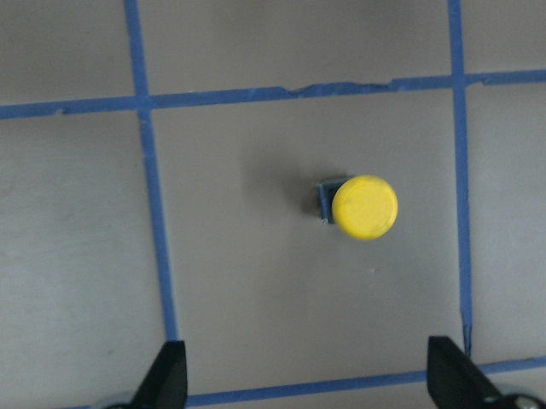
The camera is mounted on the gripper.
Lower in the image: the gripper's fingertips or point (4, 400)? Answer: point (4, 400)
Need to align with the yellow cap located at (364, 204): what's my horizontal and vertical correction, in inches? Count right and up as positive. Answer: +1.6, +1.9
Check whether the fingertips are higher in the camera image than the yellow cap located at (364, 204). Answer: no
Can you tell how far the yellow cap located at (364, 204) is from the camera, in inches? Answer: 9.2
